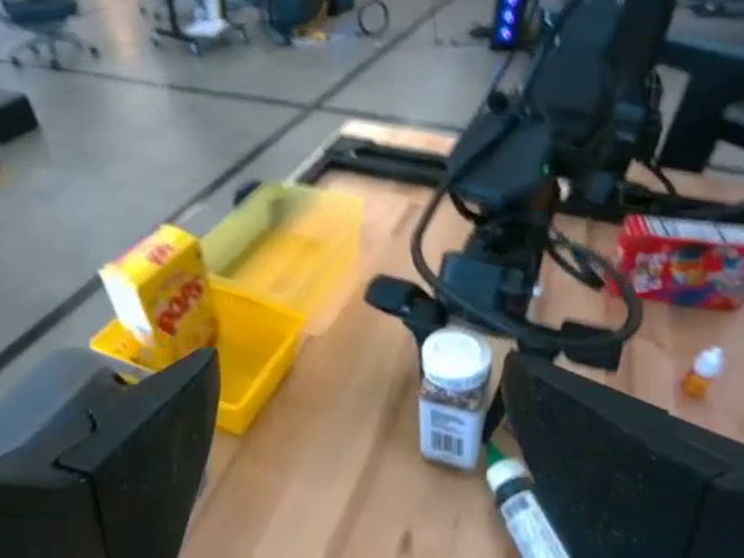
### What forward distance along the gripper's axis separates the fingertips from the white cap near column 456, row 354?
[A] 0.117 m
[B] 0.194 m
B

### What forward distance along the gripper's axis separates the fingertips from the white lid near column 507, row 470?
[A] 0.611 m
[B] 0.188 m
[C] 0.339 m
B

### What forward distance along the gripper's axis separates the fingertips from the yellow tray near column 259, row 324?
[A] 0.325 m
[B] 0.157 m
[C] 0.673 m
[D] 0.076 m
A

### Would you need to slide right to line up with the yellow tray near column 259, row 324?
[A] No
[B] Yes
A

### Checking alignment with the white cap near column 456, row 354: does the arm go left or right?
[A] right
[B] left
A

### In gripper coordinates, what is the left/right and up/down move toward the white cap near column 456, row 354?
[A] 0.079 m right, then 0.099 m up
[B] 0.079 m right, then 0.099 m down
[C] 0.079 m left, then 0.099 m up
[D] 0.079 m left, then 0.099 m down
B

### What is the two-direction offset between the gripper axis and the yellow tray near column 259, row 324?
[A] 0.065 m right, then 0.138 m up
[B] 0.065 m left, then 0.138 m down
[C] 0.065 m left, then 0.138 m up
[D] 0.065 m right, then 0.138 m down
B

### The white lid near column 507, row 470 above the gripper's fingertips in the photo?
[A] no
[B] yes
A

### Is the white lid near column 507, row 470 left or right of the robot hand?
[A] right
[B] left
A

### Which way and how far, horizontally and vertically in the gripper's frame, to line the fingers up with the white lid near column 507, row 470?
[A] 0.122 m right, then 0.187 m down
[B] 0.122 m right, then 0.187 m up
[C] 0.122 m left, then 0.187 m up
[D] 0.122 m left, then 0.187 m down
A

